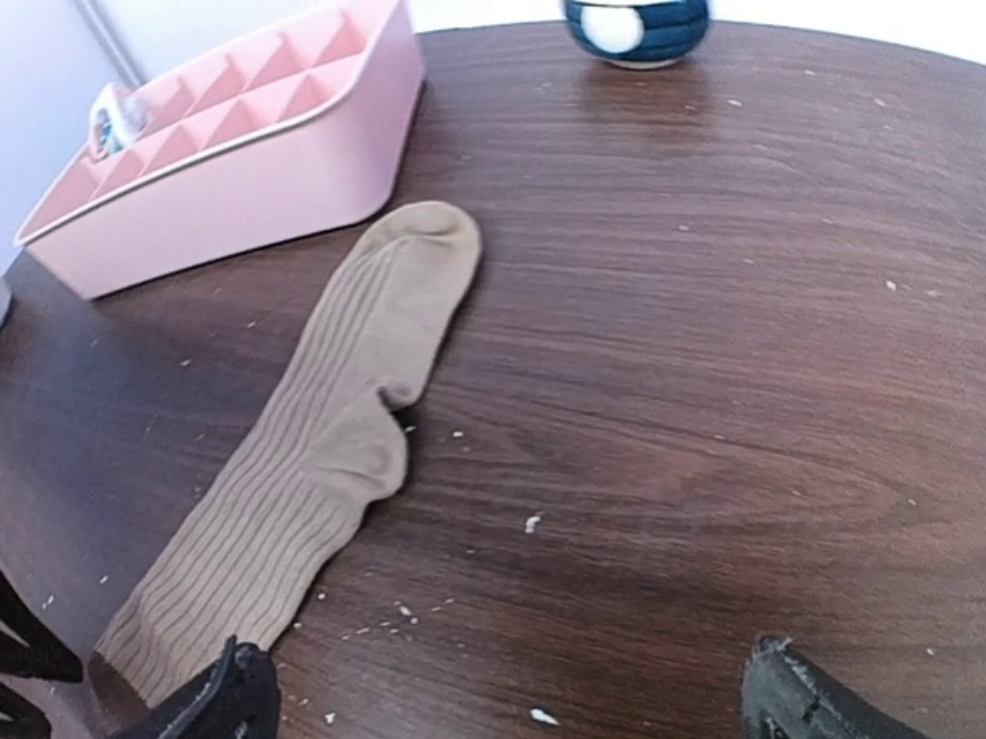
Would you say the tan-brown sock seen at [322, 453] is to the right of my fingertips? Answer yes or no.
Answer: No
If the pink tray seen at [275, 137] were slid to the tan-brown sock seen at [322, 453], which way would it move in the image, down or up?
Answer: Down
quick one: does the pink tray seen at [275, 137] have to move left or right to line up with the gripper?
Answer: Right
